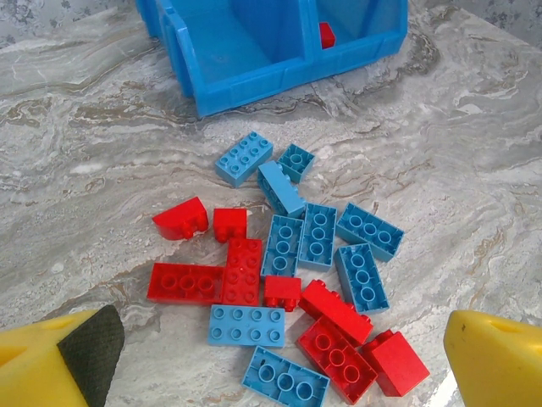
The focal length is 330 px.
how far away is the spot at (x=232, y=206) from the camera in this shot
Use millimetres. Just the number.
358
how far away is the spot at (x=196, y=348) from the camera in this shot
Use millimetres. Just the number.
286
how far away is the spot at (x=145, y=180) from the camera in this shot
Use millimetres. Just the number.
366
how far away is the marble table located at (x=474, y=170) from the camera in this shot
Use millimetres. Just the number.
411
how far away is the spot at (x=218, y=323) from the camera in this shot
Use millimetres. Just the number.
280
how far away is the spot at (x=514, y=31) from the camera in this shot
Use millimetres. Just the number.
630
